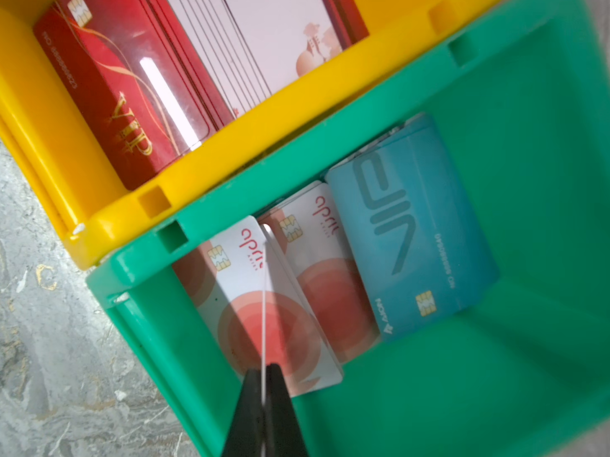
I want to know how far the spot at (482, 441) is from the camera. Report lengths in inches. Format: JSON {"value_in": 4.2}
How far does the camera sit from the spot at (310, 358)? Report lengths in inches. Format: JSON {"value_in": 5.8}
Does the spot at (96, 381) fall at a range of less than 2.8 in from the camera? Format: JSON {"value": false}
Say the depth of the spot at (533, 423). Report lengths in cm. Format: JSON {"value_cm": 10.4}
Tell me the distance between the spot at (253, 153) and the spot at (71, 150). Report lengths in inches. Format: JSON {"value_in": 3.4}
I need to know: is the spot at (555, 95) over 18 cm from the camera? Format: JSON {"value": false}
